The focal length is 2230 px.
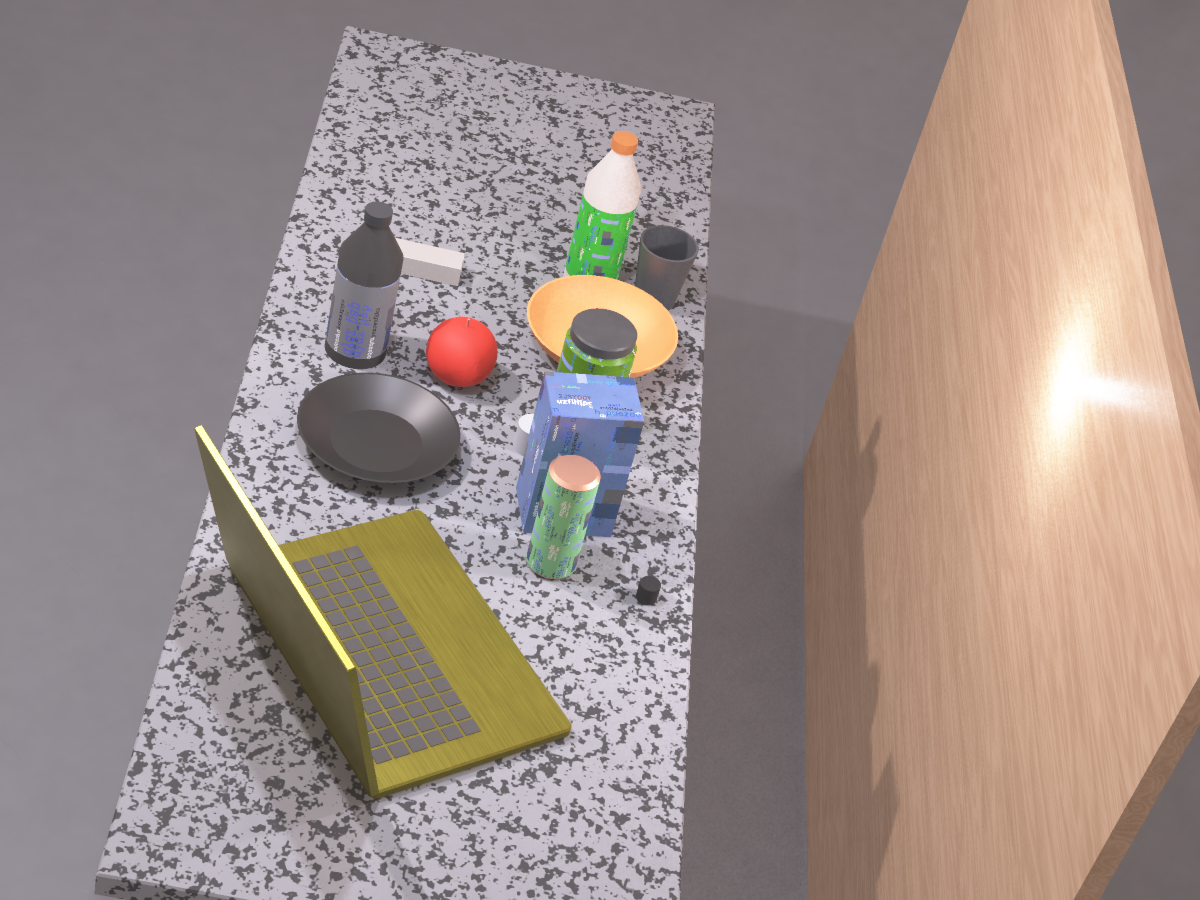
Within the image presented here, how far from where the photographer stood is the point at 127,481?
3162 millimetres

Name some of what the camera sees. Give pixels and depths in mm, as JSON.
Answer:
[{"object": "cap", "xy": [648, 590], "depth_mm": 2293}]

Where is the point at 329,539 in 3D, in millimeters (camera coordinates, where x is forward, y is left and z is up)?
(2267, 275, -91)

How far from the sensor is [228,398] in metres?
3.336

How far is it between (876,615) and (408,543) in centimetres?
73.9

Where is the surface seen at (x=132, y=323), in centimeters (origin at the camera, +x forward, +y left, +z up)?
(341.8, 71.7, 19.4)

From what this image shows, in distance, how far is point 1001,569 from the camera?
225.8 cm

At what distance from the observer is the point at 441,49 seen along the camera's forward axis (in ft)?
9.920

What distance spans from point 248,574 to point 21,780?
0.764m

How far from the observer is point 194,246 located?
3.590m

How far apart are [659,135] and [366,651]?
1.064m

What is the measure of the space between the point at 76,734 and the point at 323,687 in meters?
0.896

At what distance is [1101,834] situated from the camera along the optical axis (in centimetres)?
181.2

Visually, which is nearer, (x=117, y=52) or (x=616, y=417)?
(x=616, y=417)

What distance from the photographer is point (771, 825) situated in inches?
115.42

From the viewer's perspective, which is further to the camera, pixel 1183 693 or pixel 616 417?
pixel 616 417

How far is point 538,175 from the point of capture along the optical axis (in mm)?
2848

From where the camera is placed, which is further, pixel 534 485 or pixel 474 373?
pixel 474 373
